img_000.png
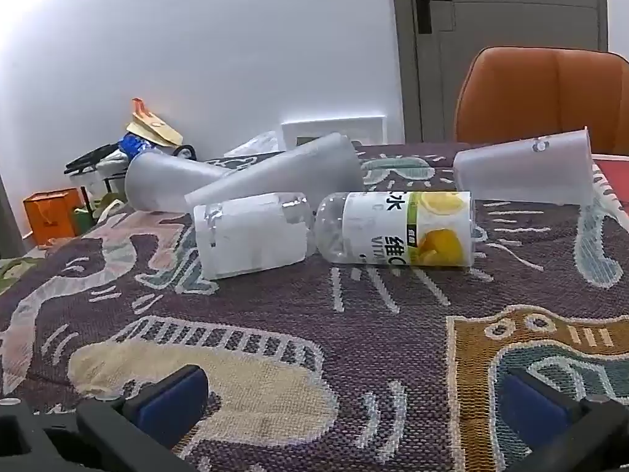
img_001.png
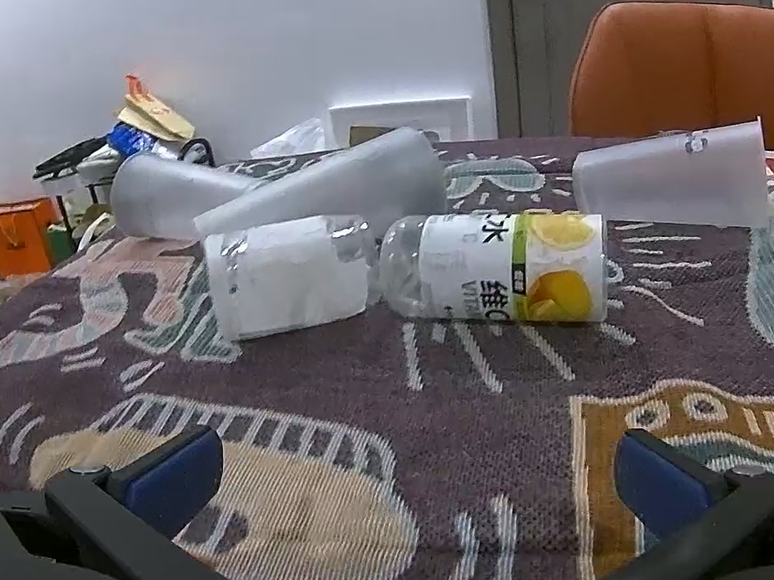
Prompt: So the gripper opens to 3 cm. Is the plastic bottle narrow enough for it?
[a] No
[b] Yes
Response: [a] No

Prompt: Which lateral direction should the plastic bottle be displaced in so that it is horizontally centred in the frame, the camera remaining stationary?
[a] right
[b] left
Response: [b] left

